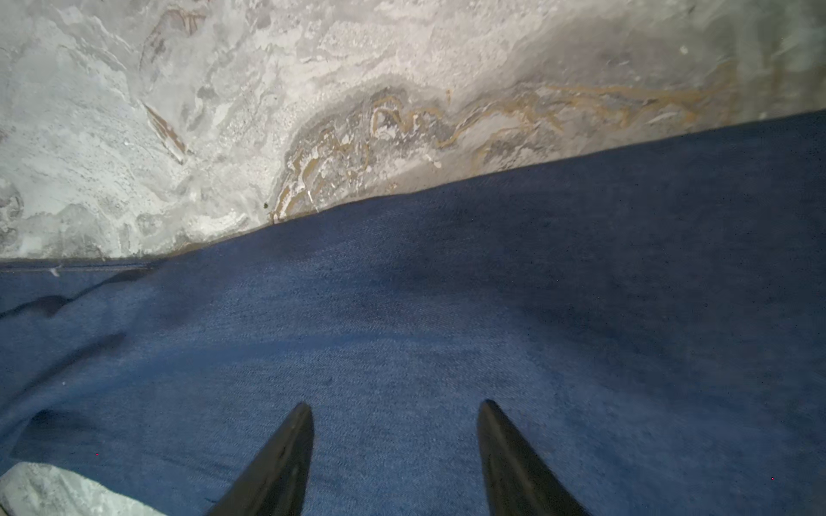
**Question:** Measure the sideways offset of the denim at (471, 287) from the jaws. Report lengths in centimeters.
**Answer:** About 4 centimeters right.

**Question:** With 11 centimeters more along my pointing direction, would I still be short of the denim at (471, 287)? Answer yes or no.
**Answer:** no

